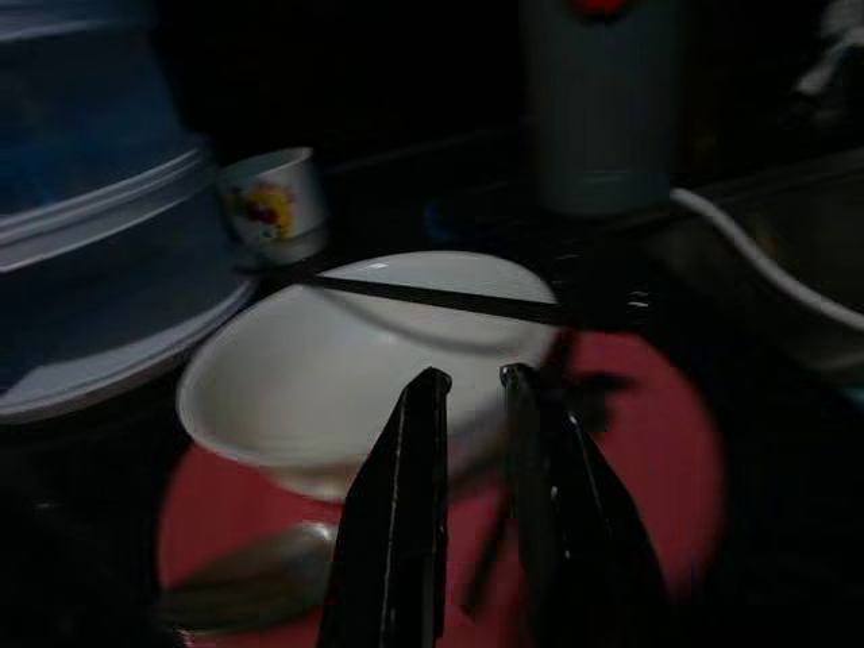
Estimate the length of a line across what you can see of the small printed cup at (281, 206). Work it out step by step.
Physical span: about 8.1 cm
Edge pixels: (229, 219), (321, 197)
Apparent span = sqrt((321 - 229)^2 + (219 - 197)^2) = 95 px
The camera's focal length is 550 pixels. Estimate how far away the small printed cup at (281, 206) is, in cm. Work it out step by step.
Distance from the camera = focal length * physical span / apparent span = 550 * 8.1 / 95 = 46.9 cm
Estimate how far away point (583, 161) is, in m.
0.431
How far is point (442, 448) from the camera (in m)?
0.083
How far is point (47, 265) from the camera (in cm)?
32.1
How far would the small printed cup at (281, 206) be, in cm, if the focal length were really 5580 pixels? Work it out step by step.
Distance from the camera = focal length * physical span / apparent span = 5580 * 8.1 / 95 = 475.8 cm
